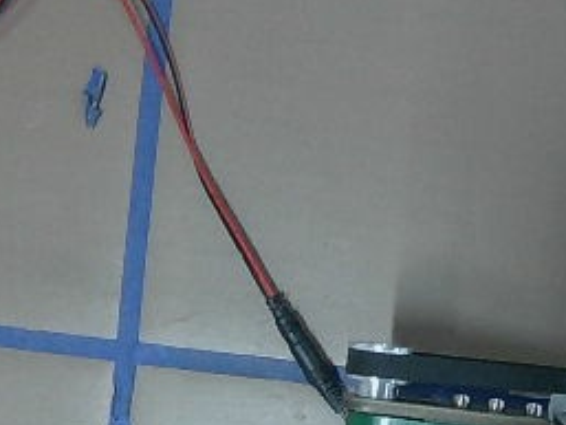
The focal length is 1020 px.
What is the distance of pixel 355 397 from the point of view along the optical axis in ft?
1.30

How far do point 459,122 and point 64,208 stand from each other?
0.18 m

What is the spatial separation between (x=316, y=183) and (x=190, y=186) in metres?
0.06

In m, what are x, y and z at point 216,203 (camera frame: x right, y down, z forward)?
(-0.029, -0.003, 0.479)

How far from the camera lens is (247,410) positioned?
472 mm

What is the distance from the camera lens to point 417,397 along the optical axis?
1.300ft

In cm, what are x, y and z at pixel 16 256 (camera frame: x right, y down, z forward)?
(-12.1, 2.2, 49.7)

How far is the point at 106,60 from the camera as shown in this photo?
497mm

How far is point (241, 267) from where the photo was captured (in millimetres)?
479

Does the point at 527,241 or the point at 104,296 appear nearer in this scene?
the point at 527,241

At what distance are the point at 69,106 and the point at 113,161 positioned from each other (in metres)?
0.03

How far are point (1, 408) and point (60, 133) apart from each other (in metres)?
0.13

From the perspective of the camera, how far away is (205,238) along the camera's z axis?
482 mm

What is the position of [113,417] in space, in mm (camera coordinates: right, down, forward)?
(-78, 95, 483)

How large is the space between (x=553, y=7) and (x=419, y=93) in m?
0.07

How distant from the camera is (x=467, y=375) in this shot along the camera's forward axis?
0.40 meters

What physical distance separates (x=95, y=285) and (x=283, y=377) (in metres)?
0.10

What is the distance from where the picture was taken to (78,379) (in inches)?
19.17

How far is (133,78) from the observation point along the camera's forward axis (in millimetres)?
494
